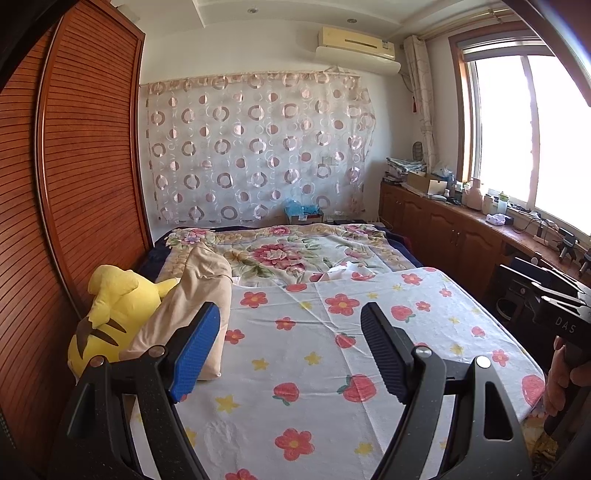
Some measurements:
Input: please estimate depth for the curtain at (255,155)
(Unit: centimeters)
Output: 189.1
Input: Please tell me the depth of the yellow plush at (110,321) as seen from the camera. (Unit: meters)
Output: 0.426
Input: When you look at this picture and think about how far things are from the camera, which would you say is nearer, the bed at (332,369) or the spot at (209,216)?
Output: bed at (332,369)
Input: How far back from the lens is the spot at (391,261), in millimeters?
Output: 1096
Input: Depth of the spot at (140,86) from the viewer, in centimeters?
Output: 139.6
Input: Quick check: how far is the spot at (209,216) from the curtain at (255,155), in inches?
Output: 27.8
